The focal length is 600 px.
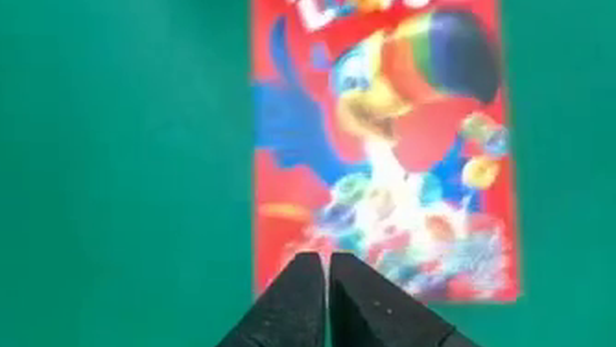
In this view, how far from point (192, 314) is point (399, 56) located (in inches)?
4.40

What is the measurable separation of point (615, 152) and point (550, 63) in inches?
1.46

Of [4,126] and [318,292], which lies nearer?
[318,292]

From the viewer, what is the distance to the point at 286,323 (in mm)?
76

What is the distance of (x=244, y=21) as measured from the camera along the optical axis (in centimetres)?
22.4

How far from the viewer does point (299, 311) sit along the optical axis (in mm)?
80

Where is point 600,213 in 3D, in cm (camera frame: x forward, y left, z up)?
(20.6, -9.8, -1.3)

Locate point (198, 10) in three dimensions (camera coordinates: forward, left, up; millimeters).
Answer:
(226, 42, 62)

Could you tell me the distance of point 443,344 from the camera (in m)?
0.07

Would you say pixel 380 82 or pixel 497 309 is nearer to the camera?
pixel 380 82

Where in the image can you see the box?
[379, 95]

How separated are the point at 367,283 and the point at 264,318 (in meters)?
0.02

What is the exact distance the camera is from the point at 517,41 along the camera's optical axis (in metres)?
0.22

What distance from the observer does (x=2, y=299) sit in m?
0.21

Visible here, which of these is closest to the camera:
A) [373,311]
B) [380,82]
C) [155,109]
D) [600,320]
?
[373,311]

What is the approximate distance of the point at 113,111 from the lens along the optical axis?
22.2 cm

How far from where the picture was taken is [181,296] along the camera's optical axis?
210 millimetres

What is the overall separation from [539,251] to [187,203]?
0.402 feet
